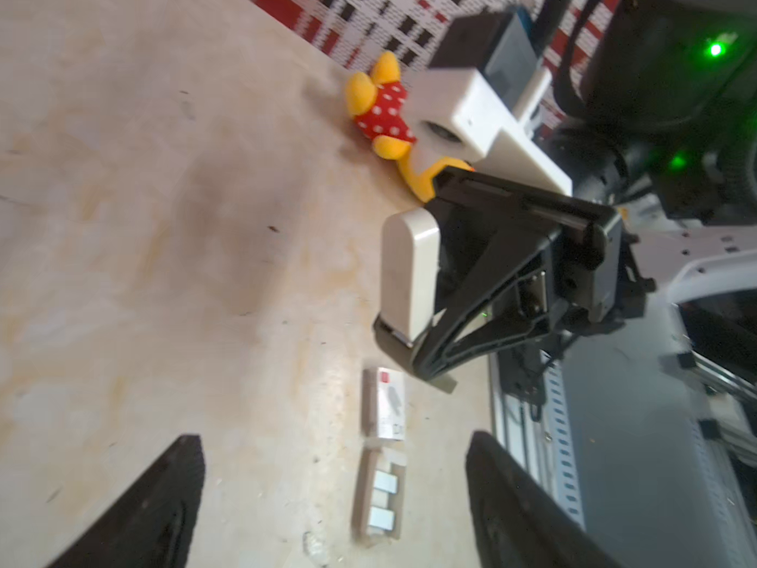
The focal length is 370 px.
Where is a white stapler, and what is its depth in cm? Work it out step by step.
Position in the image: (407, 269)
Opposite edges: (407, 344), (412, 210)
Size in pixels = √((412 - 407)² + (344 - 210)²) = 134 px
Actual size ≈ 6.2 cm
Distance from the camera = focal length × actual size / size in pixels = 370 × 6.2 / 134 = 17.1 cm
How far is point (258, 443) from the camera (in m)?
0.274
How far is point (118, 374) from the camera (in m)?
0.246
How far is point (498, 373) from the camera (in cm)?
42.8
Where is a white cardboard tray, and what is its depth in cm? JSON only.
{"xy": [384, 500], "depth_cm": 30.5}
